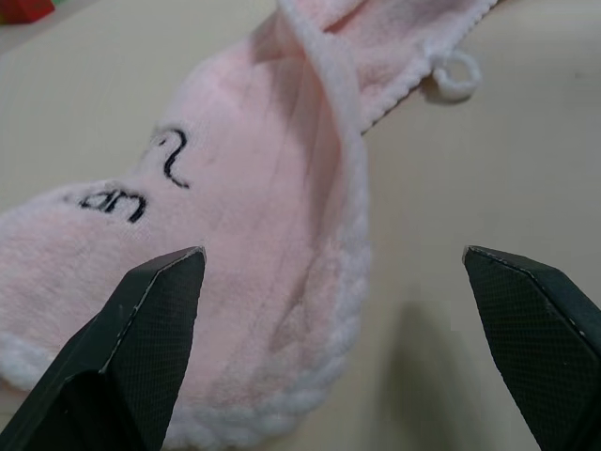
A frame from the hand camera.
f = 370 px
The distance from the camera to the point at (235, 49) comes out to 195 millimeters.
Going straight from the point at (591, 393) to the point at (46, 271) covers 134 millimeters.
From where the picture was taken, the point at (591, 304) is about 65 millimeters away.
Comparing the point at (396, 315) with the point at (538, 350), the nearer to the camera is the point at (538, 350).
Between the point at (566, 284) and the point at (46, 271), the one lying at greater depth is the point at (46, 271).
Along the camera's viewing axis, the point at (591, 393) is 58 millimeters out.
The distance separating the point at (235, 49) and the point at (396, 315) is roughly 162 millimeters.
